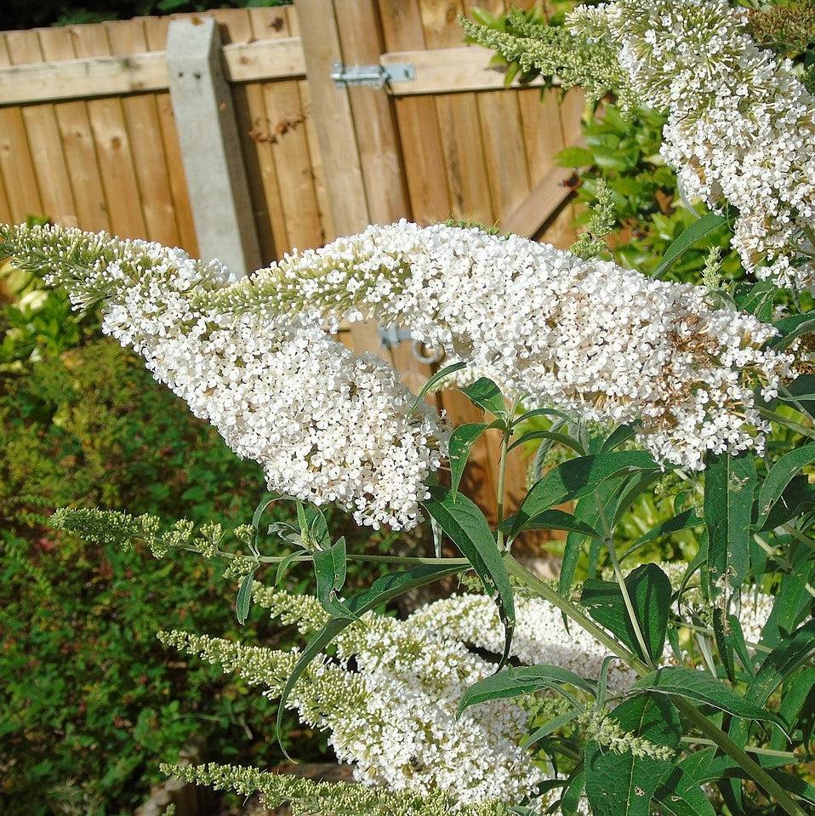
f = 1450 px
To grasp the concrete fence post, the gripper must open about 11 cm.
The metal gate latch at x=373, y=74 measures 4 cm across.
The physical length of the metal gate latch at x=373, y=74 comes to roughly 15 cm.
